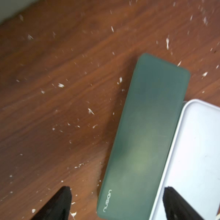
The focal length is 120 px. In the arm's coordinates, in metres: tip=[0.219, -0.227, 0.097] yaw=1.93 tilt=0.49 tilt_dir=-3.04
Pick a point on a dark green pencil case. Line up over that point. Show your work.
Dark green pencil case: at (148, 133)
Going straight down, the gripper lands at: (110, 159)
Gap right in the picture ≈ 0.046 m
Gap up in the picture ≈ 0.031 m
Picture right, in the arm's axes = (cos(yaw), sin(yaw)) = (cos(1.93), sin(1.93)) = (-0.352, 0.936)
Picture up, in the arm's axes = (-sin(yaw), cos(yaw)) = (-0.936, -0.352)
Move = gap right × picture right + gap up × picture up = 0.046 × (-0.352, 0.936) + 0.031 × (-0.936, -0.352) = (-0.045, 0.032) m
Goal = tip + move = (0.219, -0.227) + (-0.045, 0.032) = (0.174, -0.195) m
Distance to move = √((-0.045)² + 0.032²) = 0.055 m
Lined up before moving (within 0.02 m)? 0.055 ≥ 0.02, so no
